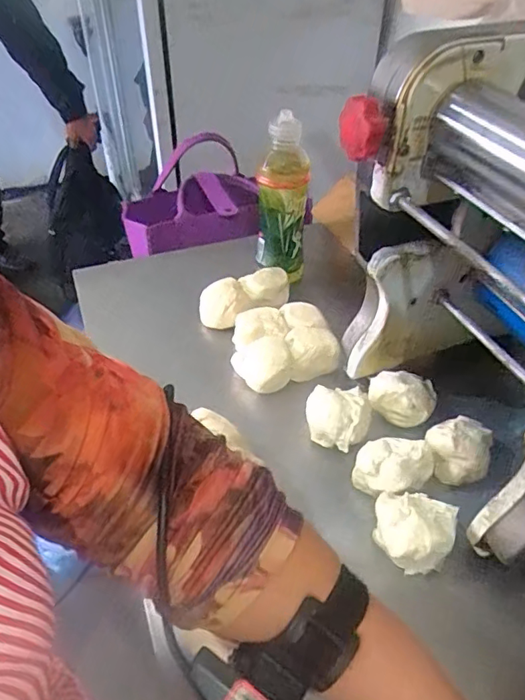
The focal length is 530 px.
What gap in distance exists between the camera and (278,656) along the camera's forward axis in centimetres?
27.1

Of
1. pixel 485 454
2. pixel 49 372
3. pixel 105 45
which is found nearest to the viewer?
pixel 49 372

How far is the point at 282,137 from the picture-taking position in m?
0.658

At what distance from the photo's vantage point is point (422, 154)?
16.70 inches

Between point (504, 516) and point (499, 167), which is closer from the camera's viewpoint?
point (499, 167)

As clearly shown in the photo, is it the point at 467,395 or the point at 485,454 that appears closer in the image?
the point at 485,454

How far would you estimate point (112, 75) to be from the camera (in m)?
1.545

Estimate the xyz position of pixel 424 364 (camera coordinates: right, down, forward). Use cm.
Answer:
(19.3, 1.7, 63.1)

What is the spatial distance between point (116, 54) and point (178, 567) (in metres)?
1.568

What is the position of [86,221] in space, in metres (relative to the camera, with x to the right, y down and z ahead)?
(-0.616, -0.448, 1.847)

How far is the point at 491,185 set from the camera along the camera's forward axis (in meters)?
0.383

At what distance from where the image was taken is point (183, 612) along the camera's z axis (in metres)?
0.277

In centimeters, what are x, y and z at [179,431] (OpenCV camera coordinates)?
(-4.6, 4.5, 29.1)

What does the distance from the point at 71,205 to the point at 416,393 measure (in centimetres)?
161.1

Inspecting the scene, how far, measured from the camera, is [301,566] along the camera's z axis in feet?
0.919

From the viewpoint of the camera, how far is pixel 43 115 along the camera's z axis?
1.674 metres

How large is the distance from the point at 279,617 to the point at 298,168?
540mm

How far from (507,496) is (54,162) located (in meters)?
1.784

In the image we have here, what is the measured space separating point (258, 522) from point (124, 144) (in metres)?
1.769

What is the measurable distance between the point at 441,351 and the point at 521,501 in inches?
9.23

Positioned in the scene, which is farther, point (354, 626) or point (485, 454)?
point (485, 454)

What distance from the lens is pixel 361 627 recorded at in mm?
276

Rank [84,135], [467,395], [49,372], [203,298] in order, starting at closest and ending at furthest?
1. [49,372]
2. [467,395]
3. [203,298]
4. [84,135]
